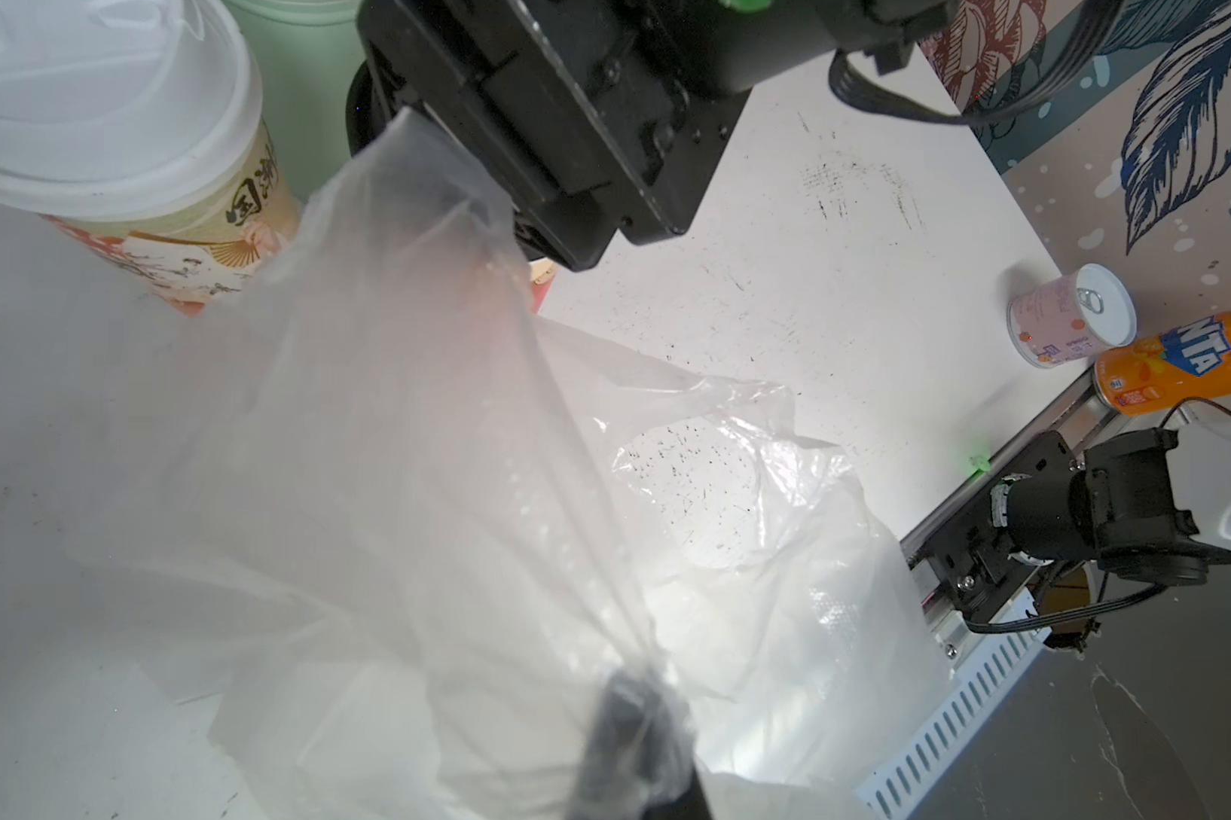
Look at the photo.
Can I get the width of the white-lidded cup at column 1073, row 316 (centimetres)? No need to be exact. 7 cm
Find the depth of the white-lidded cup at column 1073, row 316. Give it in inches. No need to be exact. 18 in
